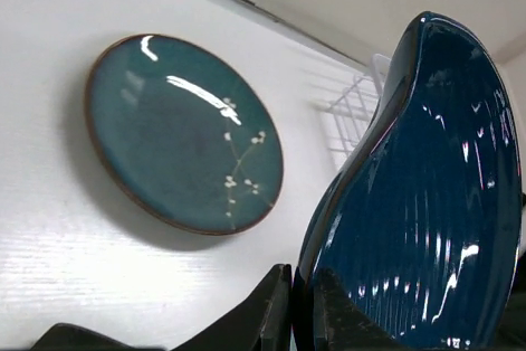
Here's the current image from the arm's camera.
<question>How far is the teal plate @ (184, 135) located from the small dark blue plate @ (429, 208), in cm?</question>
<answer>32.3 cm or so.</answer>
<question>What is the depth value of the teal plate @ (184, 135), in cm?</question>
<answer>The camera is 44.2 cm from the teal plate @ (184, 135).</answer>
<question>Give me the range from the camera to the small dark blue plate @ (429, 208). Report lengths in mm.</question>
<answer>Around 191 mm.</answer>
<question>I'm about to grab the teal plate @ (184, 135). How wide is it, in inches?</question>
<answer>I'd estimate 8.3 in.</answer>
